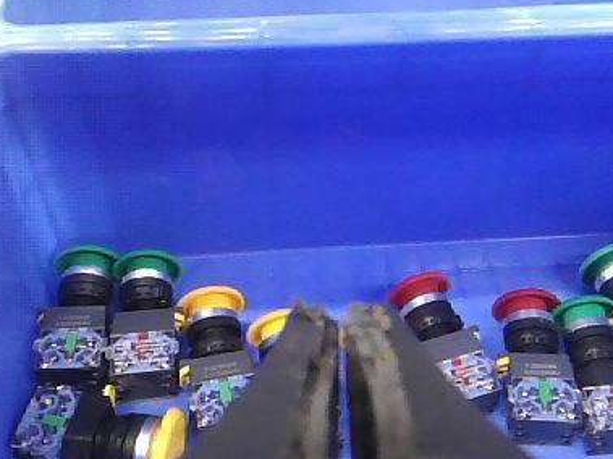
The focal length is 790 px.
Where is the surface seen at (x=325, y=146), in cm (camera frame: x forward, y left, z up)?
(43.6, -1.1, 4.6)

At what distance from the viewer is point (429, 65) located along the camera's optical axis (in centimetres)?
40.0

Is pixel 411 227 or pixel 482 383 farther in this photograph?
pixel 411 227

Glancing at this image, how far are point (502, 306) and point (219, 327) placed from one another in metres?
0.158

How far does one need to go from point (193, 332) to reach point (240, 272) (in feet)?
0.219

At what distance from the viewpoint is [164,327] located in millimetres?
431

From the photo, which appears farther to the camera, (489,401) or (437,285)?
(437,285)

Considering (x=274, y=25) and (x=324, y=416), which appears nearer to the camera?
(x=324, y=416)

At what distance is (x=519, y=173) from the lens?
1.522 feet

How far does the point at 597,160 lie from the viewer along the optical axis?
18.14 inches

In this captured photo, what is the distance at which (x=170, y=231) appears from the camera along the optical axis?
1.567 feet

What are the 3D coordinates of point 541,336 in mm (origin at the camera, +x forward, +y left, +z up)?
(428, -126, -58)

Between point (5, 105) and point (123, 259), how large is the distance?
10.8 cm

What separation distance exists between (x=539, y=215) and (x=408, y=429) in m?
0.436

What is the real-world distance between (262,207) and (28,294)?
135 millimetres

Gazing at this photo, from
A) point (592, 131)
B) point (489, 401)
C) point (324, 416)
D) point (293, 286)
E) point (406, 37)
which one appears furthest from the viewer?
point (293, 286)

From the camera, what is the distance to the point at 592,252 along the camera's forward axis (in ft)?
1.641

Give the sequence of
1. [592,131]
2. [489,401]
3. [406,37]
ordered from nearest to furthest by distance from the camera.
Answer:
[406,37], [489,401], [592,131]

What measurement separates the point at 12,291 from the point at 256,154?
0.142 metres

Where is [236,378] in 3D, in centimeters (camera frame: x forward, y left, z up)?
(41.2, 3.5, -7.6)

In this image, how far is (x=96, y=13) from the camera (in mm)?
628

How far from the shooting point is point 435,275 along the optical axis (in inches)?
17.67

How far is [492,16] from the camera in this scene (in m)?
0.404
